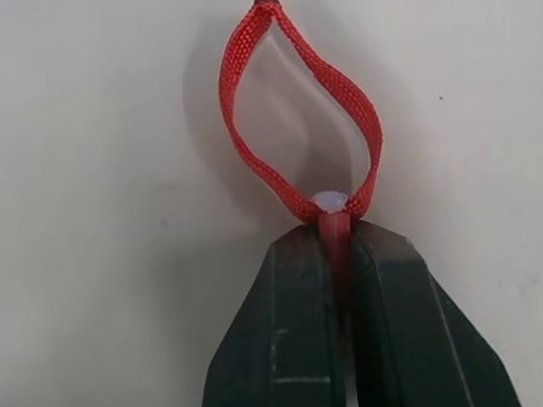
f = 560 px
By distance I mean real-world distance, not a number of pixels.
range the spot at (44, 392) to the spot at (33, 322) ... 13 millimeters
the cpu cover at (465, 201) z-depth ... Can't see any cpu cover
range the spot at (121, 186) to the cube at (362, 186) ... No cube in view
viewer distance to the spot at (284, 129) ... 110 millimeters
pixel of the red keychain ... (305, 114)
